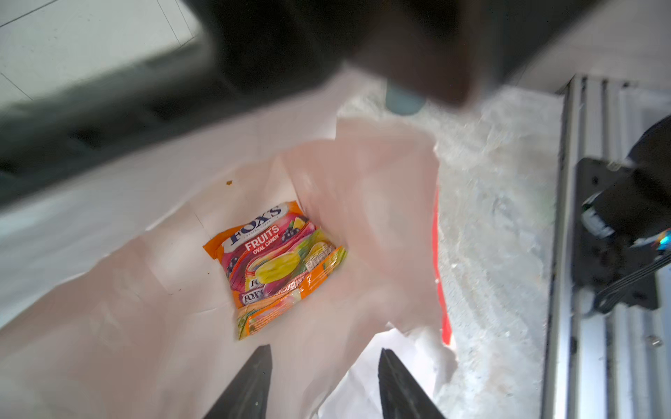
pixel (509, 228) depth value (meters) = 0.313
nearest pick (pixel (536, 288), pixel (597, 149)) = pixel (536, 288)
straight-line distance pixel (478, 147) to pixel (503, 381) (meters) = 0.314
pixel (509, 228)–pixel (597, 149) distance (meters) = 0.201
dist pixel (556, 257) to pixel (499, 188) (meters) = 0.107
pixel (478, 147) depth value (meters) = 0.387
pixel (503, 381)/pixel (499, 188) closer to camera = pixel (503, 381)
